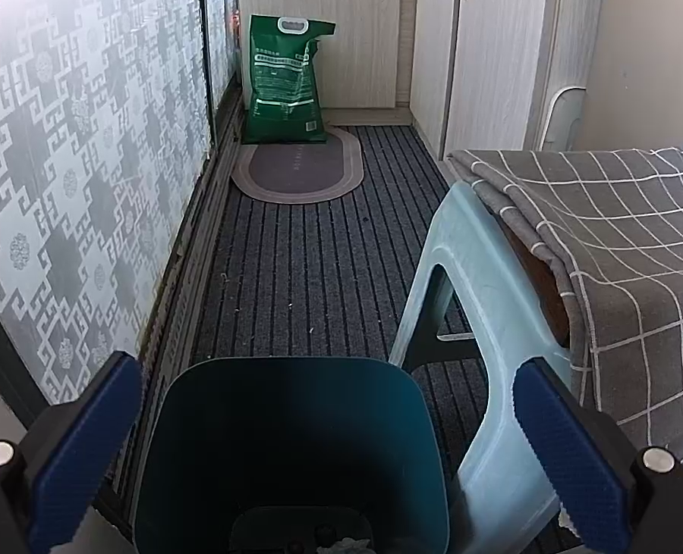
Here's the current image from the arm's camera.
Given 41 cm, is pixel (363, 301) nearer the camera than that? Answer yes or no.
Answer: No
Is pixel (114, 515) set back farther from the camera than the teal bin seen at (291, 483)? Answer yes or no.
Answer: No
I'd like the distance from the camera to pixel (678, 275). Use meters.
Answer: 0.234 m
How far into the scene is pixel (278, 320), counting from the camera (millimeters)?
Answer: 843 mm
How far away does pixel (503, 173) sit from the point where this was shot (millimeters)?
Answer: 312 mm
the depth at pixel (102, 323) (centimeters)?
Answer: 46.5 cm
